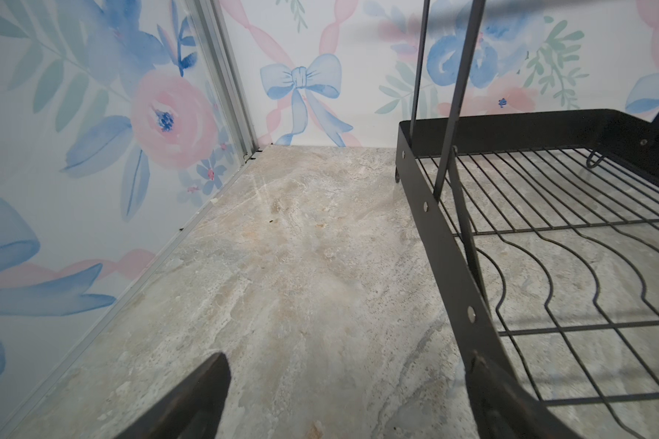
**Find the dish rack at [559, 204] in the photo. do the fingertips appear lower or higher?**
lower

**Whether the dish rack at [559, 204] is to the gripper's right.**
yes

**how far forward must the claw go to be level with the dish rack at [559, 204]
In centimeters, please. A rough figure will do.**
19 centimeters

